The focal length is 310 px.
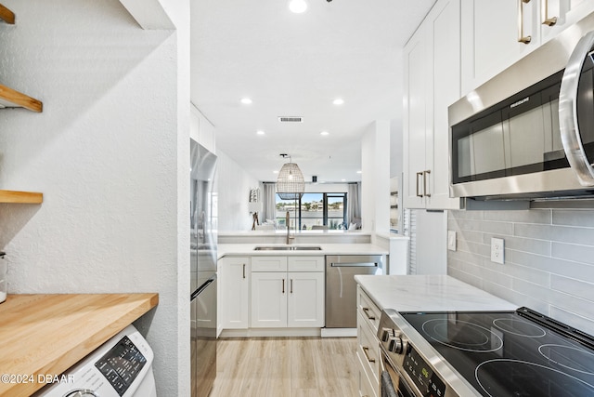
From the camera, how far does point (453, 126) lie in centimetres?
122

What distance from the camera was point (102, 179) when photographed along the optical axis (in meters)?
1.08

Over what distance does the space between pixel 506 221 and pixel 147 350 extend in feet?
5.11

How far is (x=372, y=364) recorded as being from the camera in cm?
151

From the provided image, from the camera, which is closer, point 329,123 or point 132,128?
point 132,128

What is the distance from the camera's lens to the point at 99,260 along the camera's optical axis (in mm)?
1078

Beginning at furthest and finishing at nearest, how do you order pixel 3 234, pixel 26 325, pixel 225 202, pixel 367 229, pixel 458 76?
pixel 225 202 > pixel 367 229 > pixel 458 76 > pixel 3 234 > pixel 26 325

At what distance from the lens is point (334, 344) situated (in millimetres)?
3037

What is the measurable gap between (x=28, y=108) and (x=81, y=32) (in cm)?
33

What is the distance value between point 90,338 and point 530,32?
4.70ft

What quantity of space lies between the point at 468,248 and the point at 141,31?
187cm

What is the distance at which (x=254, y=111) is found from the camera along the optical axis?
3324 mm

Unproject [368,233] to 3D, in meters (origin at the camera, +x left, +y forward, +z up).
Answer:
(-0.91, 3.94, -0.45)

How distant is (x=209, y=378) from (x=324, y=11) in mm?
2396

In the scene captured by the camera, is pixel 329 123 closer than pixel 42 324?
No

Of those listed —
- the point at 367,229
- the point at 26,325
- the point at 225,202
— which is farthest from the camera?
the point at 225,202

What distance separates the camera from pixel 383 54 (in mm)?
2125

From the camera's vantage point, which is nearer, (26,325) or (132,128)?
(26,325)

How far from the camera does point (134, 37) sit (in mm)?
1097

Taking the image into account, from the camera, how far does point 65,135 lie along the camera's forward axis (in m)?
1.08

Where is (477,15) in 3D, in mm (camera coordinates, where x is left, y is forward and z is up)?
(-705, 1204, 714)

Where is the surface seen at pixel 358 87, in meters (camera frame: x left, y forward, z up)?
(-0.54, 2.70, 0.97)

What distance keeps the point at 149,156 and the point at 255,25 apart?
1.16 m
